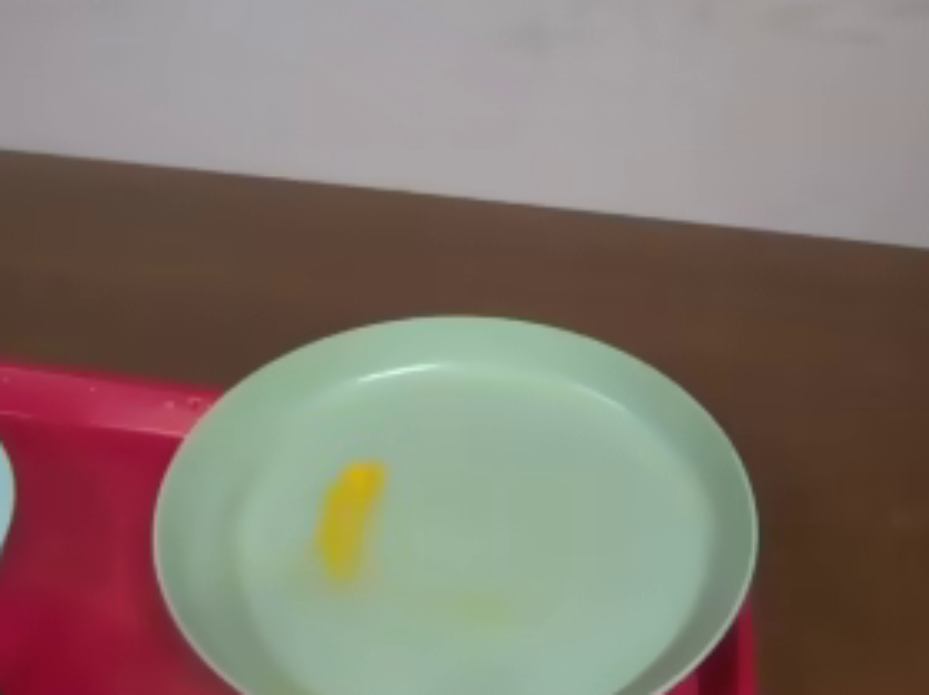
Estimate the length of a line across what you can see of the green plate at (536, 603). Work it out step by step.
True size ≈ 18.4 cm
Opposite edges: (158, 537), (753, 537)
Size in the image = 753 - 158 = 595 px
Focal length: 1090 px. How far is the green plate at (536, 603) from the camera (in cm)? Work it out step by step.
Distance from the camera = focal length × true size / size in the image = 1090 × 18.4 / 595 = 33.7 cm
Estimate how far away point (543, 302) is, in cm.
52.4
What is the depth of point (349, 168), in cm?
64.3
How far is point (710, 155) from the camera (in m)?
0.60
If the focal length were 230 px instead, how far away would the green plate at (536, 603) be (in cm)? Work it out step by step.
Distance from the camera = focal length × true size / size in the image = 230 × 18.4 / 595 = 7.1 cm
